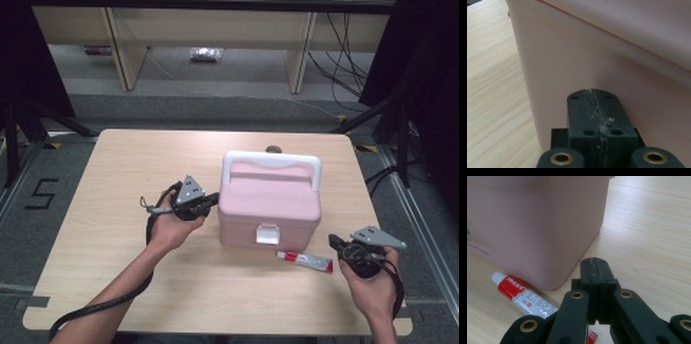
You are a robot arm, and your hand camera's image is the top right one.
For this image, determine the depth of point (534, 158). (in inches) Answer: Somewhere near 8 inches.
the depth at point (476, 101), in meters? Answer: Close to 0.25 meters.
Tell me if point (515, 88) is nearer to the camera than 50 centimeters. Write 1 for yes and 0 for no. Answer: 1
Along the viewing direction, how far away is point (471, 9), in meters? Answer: About 0.39 meters.
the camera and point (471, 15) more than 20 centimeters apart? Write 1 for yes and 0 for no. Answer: 1
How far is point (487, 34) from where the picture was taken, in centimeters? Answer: It's about 34 centimeters away.
